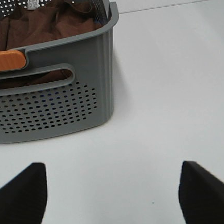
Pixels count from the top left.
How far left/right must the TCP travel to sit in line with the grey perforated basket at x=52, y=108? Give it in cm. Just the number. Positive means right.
-9
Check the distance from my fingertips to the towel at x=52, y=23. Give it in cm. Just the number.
44
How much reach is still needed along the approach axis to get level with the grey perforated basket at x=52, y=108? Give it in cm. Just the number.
25
